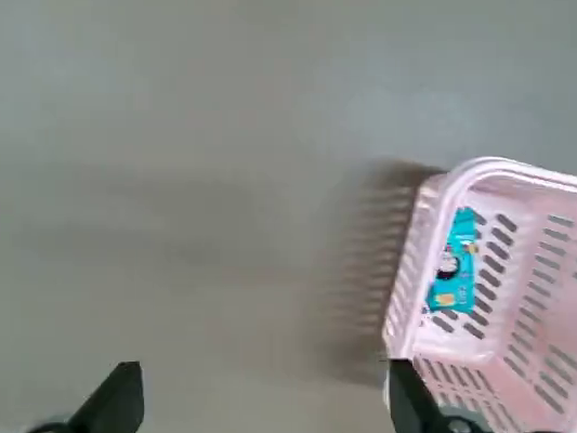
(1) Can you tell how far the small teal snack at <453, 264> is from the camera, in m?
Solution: 0.488
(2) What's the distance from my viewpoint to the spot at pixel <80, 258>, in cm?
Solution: 53.1
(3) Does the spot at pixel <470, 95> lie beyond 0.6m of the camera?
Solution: No
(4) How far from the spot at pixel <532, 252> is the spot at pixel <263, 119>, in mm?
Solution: 365
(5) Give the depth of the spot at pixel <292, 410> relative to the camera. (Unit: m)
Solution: 0.563
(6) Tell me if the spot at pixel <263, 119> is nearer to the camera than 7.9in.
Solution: No
